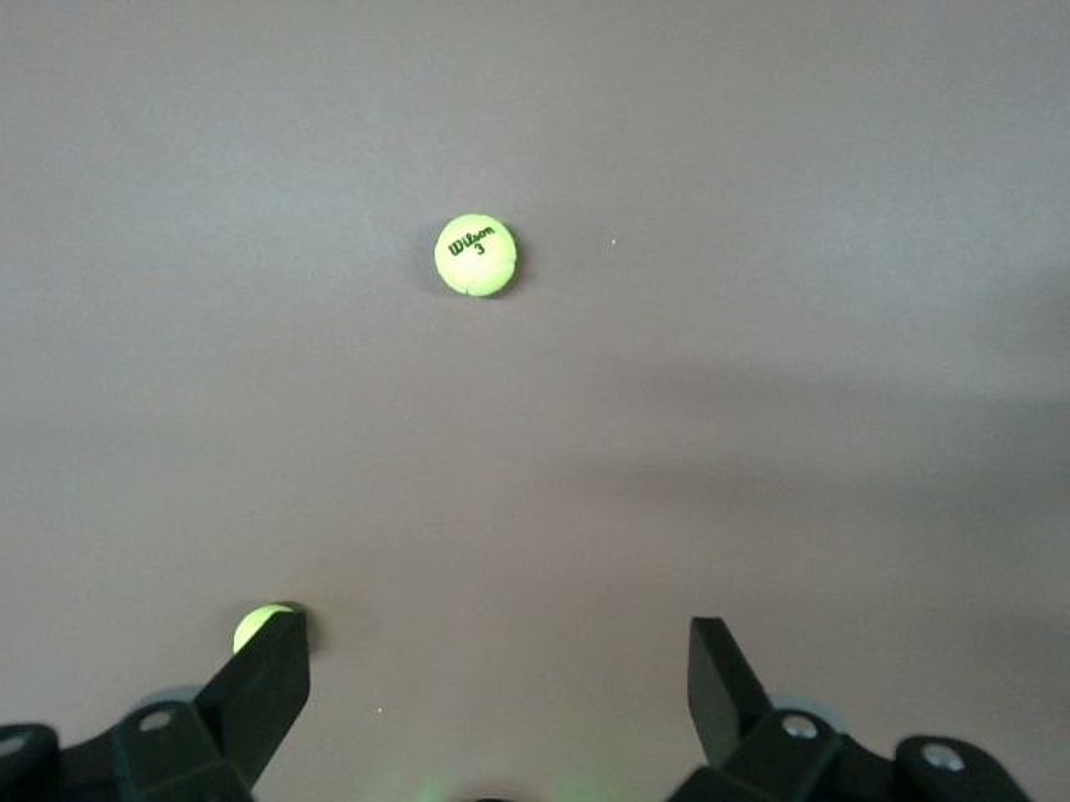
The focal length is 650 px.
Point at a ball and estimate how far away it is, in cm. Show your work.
Position in the image: (477, 249)
Opposite edges: (435, 255), (515, 255)
Apparent span = 515 − 435 = 80 px
True span ≈ 6.7 cm
Depth = focal length × true span / apparent span = 650 × 6.7 / 80 = 54.4 cm
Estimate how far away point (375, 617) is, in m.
0.655
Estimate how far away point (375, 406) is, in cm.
61.5
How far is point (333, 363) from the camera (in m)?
0.608
